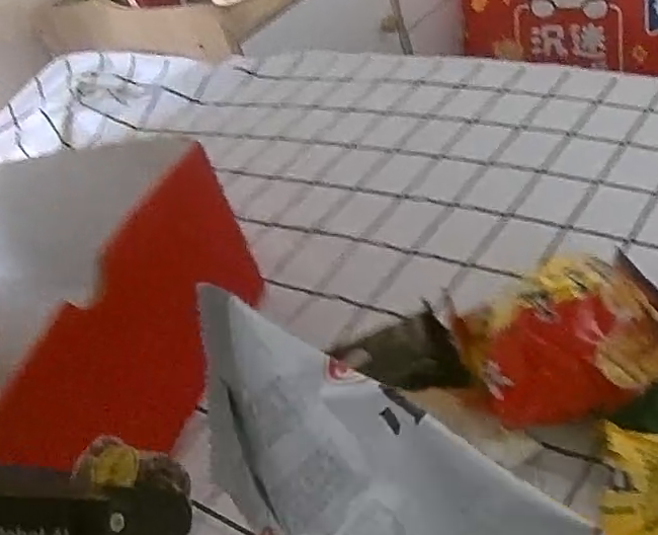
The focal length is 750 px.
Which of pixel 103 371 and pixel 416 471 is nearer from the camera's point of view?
pixel 416 471

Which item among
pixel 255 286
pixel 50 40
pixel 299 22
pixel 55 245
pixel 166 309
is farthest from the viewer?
pixel 50 40

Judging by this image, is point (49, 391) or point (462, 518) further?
point (49, 391)

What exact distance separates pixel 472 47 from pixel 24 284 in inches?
30.60

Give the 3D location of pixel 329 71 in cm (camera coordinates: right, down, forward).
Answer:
(-0.4, -18.0, 67.6)

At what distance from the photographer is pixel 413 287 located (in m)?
0.412

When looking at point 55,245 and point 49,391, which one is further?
point 55,245

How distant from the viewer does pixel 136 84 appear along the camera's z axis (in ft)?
2.630

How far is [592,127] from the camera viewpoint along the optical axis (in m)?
0.484

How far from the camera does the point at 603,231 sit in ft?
1.314

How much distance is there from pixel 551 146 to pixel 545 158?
0.014 metres

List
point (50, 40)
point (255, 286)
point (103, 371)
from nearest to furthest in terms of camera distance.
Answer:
point (103, 371) < point (255, 286) < point (50, 40)

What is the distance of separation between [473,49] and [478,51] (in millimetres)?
10

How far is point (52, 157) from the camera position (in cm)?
45.7

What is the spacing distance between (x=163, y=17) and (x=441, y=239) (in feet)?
1.670

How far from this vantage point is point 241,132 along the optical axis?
633mm

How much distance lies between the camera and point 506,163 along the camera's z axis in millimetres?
478

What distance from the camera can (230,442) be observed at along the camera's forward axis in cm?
14.1

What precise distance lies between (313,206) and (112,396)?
0.215 meters

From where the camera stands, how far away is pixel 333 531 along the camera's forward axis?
0.123m

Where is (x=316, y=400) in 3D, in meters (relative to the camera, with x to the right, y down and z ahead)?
(-0.002, 0.023, 0.132)

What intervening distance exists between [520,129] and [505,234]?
0.391 ft

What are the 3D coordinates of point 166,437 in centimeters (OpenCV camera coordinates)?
(-8.4, 8.3, 37.1)
